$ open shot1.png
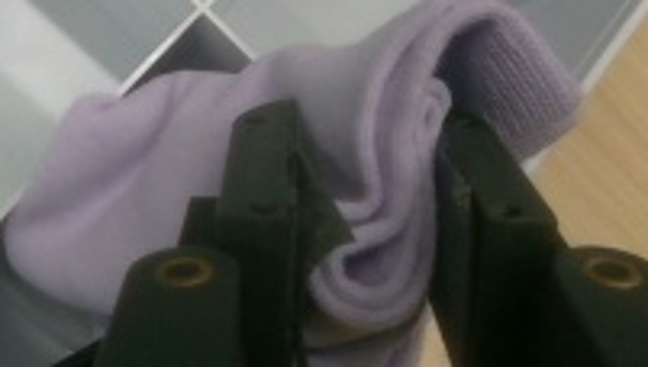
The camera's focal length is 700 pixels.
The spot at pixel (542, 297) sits seven centimetres from the camera.
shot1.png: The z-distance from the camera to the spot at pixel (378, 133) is nine centimetres.
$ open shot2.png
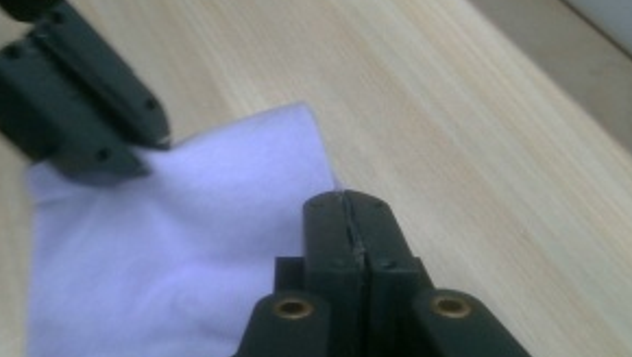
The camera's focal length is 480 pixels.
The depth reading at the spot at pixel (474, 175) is fifteen centimetres.
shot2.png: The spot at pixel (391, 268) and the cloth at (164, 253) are five centimetres apart.
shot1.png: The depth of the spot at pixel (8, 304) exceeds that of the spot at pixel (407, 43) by seven centimetres.
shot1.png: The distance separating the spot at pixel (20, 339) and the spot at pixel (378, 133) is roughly eleven centimetres.
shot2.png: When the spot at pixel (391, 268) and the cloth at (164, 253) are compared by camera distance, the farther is the cloth at (164, 253).
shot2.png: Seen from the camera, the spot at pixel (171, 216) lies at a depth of ten centimetres.
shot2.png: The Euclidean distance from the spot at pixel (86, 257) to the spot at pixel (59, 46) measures five centimetres.
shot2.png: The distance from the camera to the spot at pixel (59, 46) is eleven centimetres.
